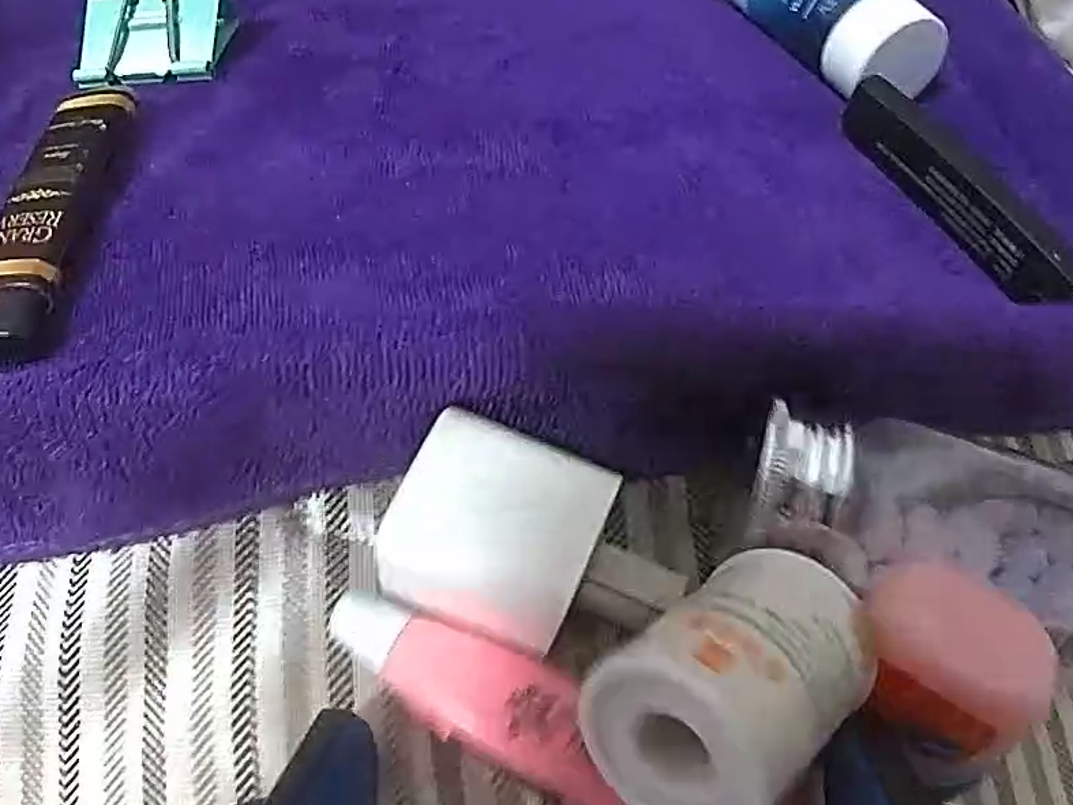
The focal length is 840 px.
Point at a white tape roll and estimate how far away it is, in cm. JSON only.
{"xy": [724, 710], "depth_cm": 9.3}
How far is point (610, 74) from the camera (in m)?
0.198
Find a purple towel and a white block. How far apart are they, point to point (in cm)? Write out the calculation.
Purple towel: pixel (476, 178), depth ≈ 17.3 cm
White block: pixel (499, 519), depth ≈ 11.4 cm
Offset in the image plane ≈ 7.6 cm
Depth offset = 17.3 − 11.4 = 5.9 cm
Total distance = √(offset in the image plane² + depth offset²) = √(7.6² + 5.9²) = 9.6 cm
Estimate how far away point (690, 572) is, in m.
0.144
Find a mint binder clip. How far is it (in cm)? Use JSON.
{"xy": [156, 26], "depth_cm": 16.9}
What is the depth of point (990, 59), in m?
0.210
